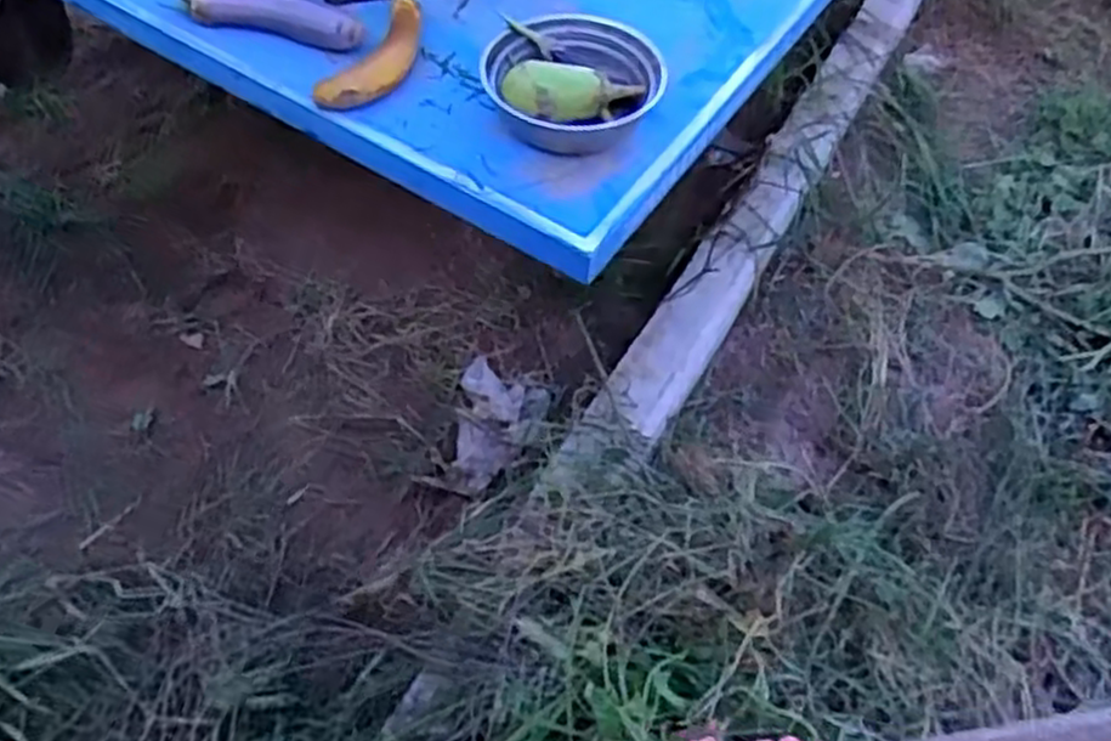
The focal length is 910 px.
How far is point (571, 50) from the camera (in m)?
1.09
